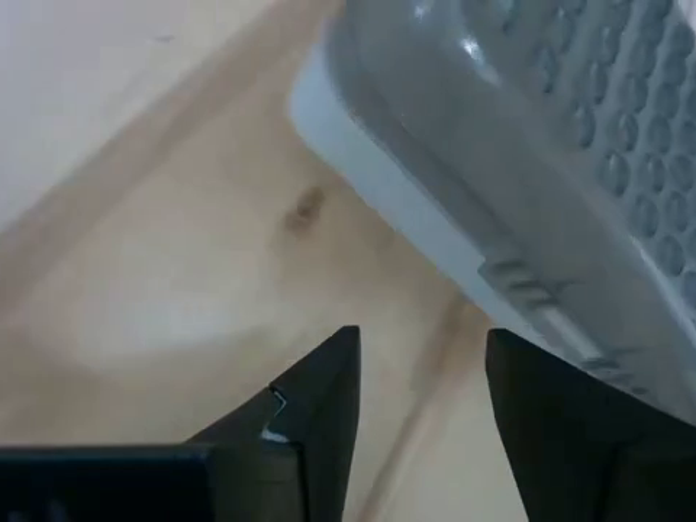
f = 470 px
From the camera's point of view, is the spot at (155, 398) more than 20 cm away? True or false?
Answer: False.
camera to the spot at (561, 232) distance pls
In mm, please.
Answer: 107
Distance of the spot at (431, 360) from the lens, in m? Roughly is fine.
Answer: 0.16
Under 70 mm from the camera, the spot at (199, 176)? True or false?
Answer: False.
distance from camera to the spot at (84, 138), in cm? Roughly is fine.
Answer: 12
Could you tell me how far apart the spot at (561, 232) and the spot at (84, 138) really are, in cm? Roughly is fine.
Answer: 12
